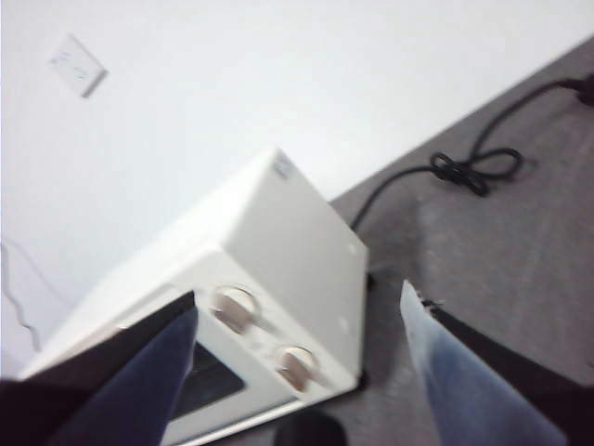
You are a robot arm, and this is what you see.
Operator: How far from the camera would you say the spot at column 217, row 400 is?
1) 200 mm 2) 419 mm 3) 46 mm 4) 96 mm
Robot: 2
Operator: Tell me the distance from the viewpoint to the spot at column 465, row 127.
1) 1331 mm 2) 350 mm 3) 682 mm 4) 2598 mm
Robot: 3
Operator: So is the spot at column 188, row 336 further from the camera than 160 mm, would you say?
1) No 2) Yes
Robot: 1
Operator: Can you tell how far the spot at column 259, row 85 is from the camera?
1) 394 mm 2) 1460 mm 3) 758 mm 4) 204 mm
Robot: 3
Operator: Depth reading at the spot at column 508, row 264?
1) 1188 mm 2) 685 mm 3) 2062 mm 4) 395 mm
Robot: 4
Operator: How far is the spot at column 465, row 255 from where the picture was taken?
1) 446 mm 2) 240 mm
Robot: 1
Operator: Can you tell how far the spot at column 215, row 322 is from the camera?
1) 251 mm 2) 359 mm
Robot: 2
